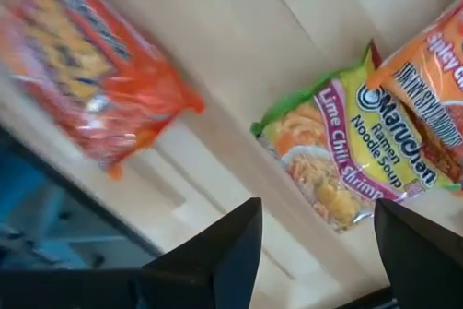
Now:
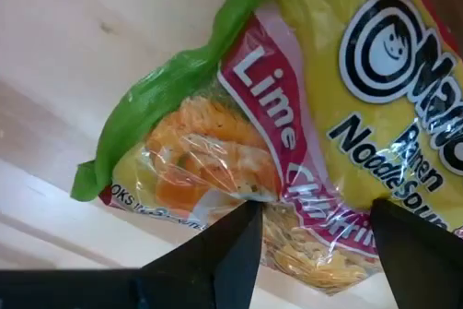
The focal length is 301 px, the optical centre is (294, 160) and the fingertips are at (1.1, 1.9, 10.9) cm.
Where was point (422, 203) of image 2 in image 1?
[390, 169]
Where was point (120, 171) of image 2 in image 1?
[266, 128]
